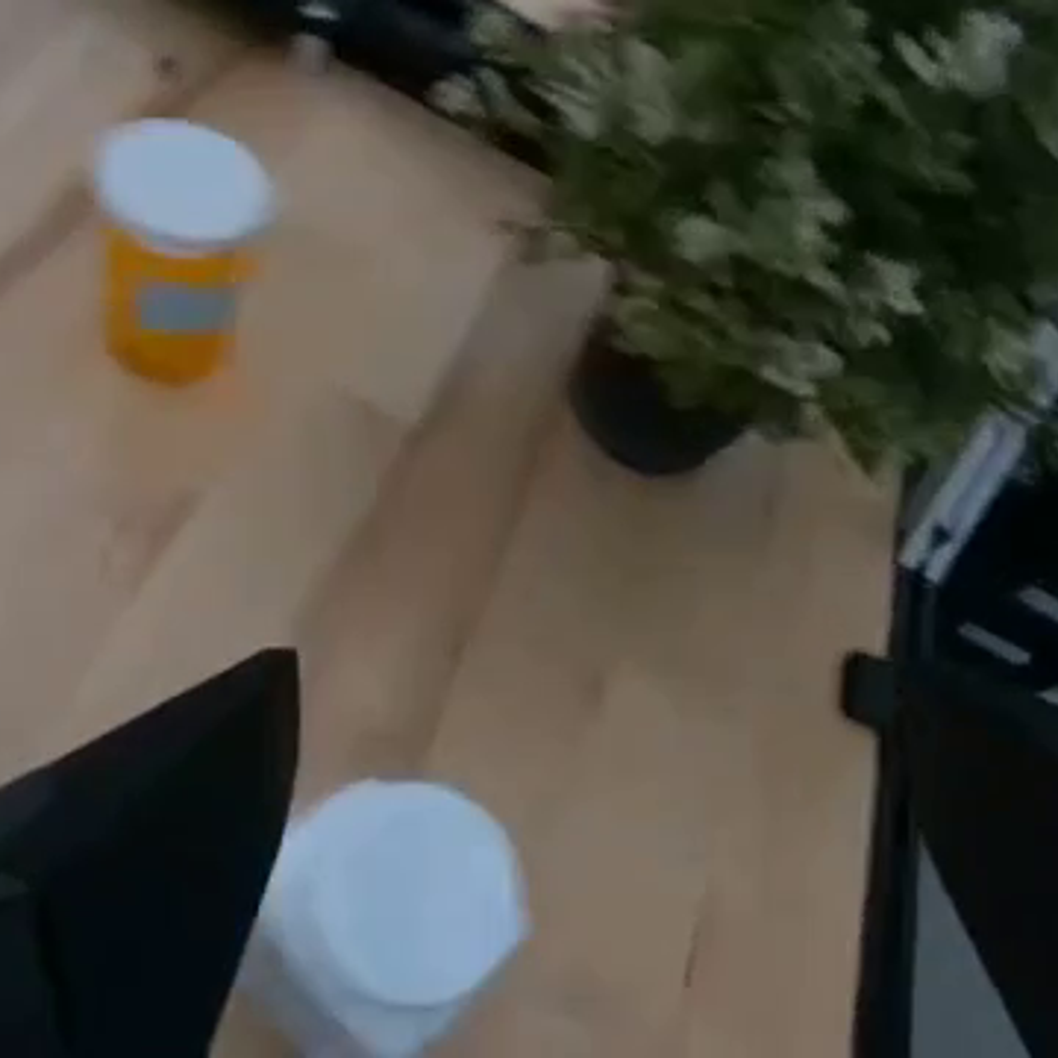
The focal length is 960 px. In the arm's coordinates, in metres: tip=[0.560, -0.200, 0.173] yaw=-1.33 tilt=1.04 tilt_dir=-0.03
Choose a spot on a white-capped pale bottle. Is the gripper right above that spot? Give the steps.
White-capped pale bottle: at (377, 912)
Going straight down, the gripper lands at: (393, 892)
Error right in the image ≈ -0.002 m
Error up in the image ≈ -0.004 m
Image right, in the arm's axes = (cos(yaw), sin(yaw)) = (cos(-1.33), sin(-1.33)) = (0.238, -0.971)
Image up, in the arm's axes = (-sin(yaw), cos(yaw)) = (0.971, 0.238)
Move = error right * image right + error up * image up = -0.002 * (0.238, -0.971) + (-0.004) * (0.971, 0.238) = (-0.004, 0.001) m
Goal = tip + move = (0.560, -0.200) + (-0.004, 0.001) = (0.556, -0.199) m
Length of the move = sqrt((-0.004)^2 + 0.001^2) = 0.004 m
Lined up (within 0.02 m)? 0.004 < 0.02, so yes
